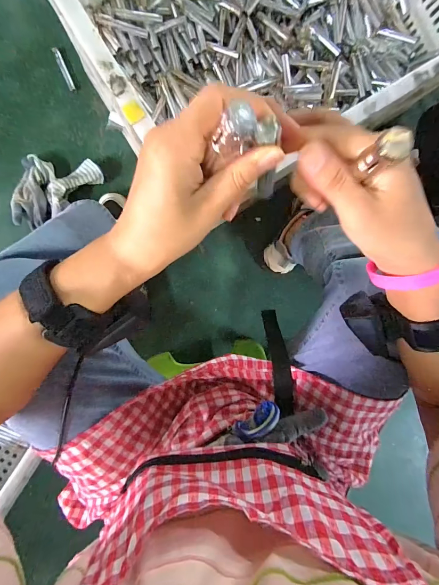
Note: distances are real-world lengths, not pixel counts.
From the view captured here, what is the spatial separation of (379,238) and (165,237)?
13.9 centimetres

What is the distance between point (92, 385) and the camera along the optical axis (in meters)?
0.329

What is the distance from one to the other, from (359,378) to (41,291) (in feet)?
1.106

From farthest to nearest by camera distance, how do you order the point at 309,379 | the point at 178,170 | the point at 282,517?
the point at 309,379, the point at 282,517, the point at 178,170

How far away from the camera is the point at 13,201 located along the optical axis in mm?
691

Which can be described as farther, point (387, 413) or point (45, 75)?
point (45, 75)

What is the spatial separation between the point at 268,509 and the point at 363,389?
0.184 metres

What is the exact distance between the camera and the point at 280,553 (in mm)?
216

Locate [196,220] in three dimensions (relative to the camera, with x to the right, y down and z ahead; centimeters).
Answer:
(-1.4, -4.4, 19.4)

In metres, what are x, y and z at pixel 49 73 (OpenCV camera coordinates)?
(-0.372, -0.479, 0.689)

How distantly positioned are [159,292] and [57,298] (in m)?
0.552

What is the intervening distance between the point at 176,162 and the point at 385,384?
13.18 inches

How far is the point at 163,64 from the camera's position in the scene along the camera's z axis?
64.2 centimetres

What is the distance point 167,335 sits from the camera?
2.513 feet

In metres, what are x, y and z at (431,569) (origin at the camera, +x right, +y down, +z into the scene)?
(0.142, 0.186, 0.212)

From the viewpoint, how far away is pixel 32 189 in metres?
0.682

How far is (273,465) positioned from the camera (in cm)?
29.3

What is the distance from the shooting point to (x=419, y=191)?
7.84 inches

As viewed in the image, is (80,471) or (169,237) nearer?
(169,237)

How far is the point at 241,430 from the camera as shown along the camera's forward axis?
37.1 centimetres

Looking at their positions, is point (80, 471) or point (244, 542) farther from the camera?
point (80, 471)

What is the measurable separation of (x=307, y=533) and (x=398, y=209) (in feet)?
0.760

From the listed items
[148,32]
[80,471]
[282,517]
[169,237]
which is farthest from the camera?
[148,32]
